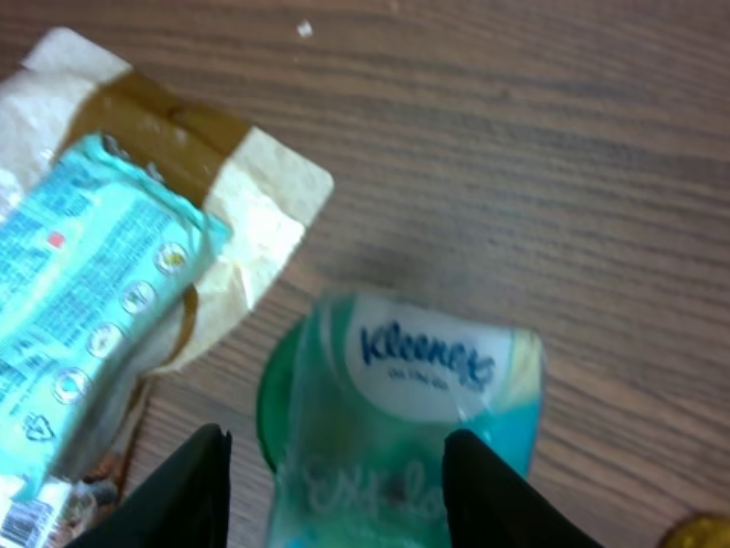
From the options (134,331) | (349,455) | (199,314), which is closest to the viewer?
(349,455)

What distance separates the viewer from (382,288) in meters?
0.218

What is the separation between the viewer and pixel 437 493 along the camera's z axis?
4.14 inches

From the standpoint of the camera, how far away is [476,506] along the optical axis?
7.4 centimetres

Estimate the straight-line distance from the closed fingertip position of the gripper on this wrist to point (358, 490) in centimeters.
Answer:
1.7

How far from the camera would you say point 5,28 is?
232 millimetres

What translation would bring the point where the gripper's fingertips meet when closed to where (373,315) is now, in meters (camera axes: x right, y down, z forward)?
(0.005, -0.025, 0.020)

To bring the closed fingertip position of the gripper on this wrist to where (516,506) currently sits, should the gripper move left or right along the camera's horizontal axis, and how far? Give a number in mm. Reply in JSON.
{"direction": "right", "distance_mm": 23}

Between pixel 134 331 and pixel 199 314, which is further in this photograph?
pixel 199 314

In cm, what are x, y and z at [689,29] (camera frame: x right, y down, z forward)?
(14.3, -10.8, 21.9)

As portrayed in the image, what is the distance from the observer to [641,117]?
21.8 centimetres

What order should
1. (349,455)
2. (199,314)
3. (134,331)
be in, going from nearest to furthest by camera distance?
(349,455) < (134,331) < (199,314)

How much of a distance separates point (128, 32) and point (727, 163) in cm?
27.8

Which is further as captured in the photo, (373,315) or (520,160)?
(520,160)

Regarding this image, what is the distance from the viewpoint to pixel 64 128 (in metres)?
0.210

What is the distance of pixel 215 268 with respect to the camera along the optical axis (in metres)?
0.212

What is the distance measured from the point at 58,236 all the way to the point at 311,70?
0.129m

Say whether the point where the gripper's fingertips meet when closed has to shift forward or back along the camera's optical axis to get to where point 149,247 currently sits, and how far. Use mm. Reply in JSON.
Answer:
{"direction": "forward", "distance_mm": 92}

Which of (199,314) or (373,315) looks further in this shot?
(199,314)

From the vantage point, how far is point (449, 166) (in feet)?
0.722

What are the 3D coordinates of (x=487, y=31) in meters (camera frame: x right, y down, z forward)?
(0.055, -0.110, 0.223)

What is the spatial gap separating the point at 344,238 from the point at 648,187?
134 mm

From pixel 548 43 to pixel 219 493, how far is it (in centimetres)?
22.3

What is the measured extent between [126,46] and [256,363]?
0.531ft

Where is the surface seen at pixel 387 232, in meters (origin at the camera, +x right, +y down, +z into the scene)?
(0.009, -0.019, 0.219)

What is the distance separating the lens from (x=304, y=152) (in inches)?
8.77

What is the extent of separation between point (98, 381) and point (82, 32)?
6.63 inches
